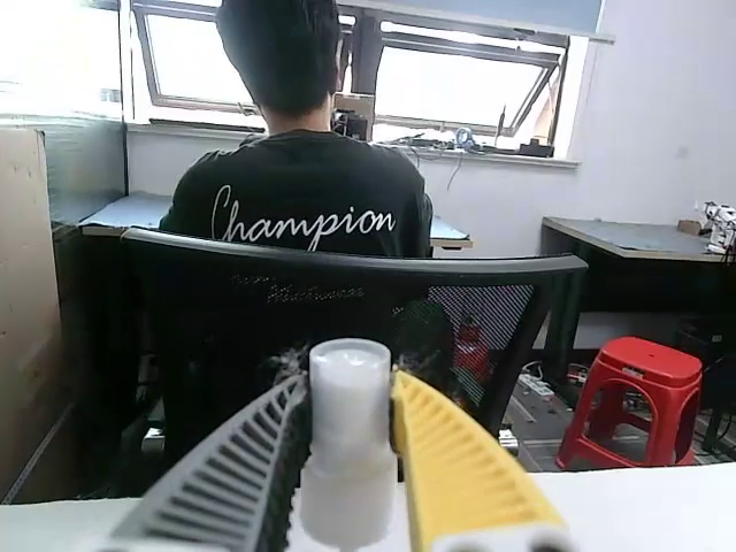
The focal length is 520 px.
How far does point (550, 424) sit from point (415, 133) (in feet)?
3.654

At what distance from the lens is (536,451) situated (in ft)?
5.432

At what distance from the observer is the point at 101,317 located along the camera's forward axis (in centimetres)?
146.2

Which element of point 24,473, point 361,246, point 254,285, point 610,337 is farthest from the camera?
point 610,337

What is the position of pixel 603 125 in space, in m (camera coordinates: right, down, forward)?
(0.824, -0.534, 1.844)

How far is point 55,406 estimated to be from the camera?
1.188 metres

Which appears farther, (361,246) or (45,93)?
(45,93)

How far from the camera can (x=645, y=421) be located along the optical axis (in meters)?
1.500

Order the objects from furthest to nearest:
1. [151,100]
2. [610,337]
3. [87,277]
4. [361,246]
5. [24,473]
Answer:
1. [610,337]
2. [151,100]
3. [87,277]
4. [24,473]
5. [361,246]

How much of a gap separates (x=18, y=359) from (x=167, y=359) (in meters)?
0.670

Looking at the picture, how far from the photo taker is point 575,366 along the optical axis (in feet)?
6.837

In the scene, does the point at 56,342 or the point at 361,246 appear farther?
the point at 56,342

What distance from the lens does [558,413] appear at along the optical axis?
1.876 meters

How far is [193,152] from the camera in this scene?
1.698 m

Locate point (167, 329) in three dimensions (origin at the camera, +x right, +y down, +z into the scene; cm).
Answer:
(-20.7, 5.4, 53.2)

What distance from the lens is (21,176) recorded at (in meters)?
1.019

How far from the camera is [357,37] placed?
1617mm

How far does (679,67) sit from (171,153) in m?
1.758

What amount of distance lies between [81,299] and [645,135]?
6.220ft

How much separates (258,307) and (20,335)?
782 millimetres

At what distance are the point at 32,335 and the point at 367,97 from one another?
110.7 cm

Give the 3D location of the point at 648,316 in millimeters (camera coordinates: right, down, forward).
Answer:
(1075, 154, 2017)

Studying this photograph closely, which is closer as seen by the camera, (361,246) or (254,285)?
(254,285)
